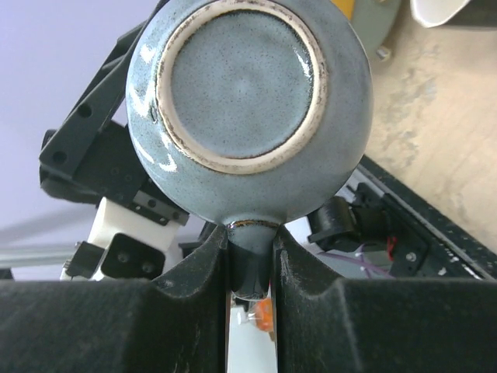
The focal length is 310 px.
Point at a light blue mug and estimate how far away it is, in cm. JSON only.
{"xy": [249, 96], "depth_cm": 9.8}
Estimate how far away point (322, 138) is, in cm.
10.1
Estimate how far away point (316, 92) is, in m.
0.097
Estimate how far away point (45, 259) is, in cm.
73.6
